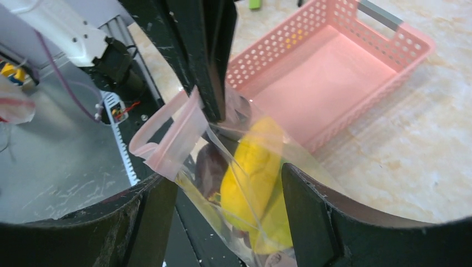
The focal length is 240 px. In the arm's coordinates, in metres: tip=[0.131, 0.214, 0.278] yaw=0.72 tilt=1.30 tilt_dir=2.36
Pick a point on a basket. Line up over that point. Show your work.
Basket: at (321, 68)
Where the gripper would land: (273, 214)
Offset right in the image ≈ 0.112 m
Offset up in the image ≈ 0.267 m
Image right, in the arm's axes = (cos(yaw), sin(yaw)) = (cos(0.72), sin(0.72)) = (0.752, 0.659)
Image up, in the arm's axes = (-sin(yaw), cos(yaw)) = (-0.659, 0.752)
Move = offset right * image right + offset up * image up = 0.112 * (0.752, 0.659) + 0.267 * (-0.659, 0.752) = (-0.092, 0.275) m
New position = tip + move = (0.131, 0.214) + (-0.092, 0.275) = (0.039, 0.489) m
Length of the move = sqrt((-0.092)^2 + 0.275^2) = 0.290 m
Lined up before moving (within 0.02 m)? 0.290 >= 0.02, so no
